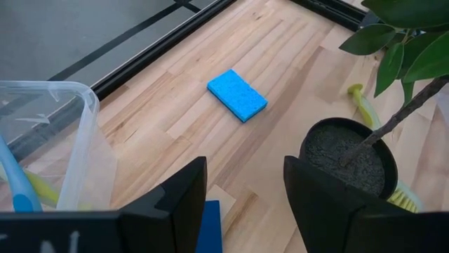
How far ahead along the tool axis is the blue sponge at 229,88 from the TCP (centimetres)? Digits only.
33.2

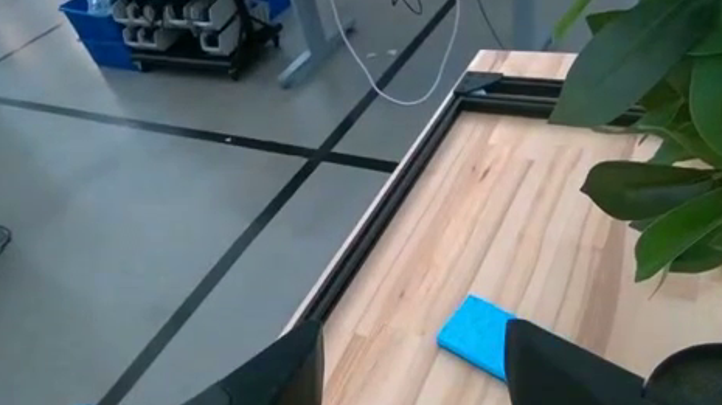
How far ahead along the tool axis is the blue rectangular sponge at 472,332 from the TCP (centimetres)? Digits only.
34.0

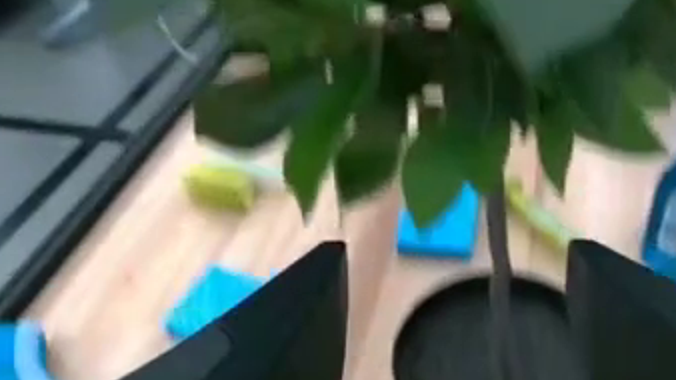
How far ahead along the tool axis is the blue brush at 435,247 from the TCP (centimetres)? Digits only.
37.8

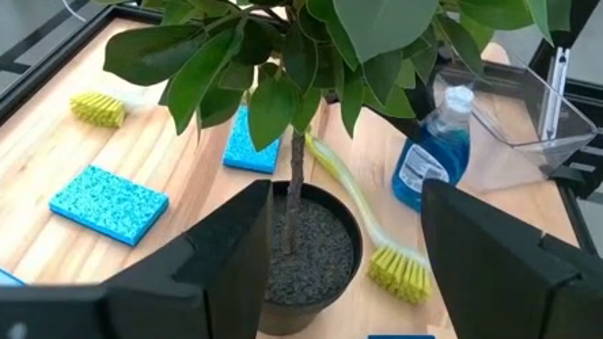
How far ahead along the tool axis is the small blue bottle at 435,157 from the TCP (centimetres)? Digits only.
35.1

